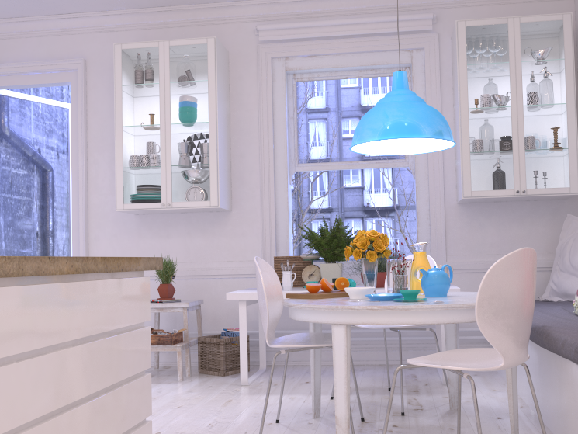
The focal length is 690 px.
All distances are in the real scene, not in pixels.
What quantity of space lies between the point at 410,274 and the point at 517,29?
96.8 inches

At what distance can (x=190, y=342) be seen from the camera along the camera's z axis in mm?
4993

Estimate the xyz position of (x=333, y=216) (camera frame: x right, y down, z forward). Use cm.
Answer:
(58, -1, 883)

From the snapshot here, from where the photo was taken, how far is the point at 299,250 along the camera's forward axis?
29.1ft

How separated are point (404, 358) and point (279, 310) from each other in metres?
2.19

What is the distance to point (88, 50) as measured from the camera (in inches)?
231

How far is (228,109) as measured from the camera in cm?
562

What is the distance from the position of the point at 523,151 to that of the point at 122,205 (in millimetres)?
3016

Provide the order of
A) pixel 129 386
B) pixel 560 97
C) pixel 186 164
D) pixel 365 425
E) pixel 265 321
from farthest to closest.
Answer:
1. pixel 186 164
2. pixel 560 97
3. pixel 365 425
4. pixel 265 321
5. pixel 129 386

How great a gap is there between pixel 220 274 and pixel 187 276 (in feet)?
0.92

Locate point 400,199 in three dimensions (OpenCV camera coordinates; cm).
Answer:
(142, -22, 871)

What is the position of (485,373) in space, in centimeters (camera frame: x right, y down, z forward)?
(137, 109, 473)

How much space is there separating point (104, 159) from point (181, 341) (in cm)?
178

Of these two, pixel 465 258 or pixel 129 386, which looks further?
pixel 465 258

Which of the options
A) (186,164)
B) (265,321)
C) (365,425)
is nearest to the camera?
(265,321)

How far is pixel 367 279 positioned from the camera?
11.5 feet

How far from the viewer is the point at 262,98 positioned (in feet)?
18.4

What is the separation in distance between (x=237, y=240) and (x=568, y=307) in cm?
257

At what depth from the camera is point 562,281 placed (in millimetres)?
4768

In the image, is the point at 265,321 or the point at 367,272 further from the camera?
the point at 367,272

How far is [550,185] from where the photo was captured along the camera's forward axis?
4854 millimetres

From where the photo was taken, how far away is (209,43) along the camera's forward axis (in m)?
5.30
